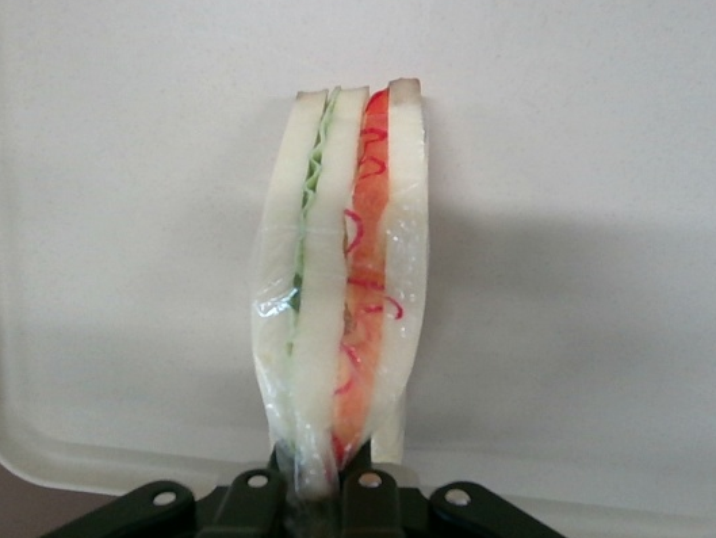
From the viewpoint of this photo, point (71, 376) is 9.8 in away.
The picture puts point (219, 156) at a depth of 8.4 in.
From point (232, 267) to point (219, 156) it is 1.8 in.
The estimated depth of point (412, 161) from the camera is 6.6 in.
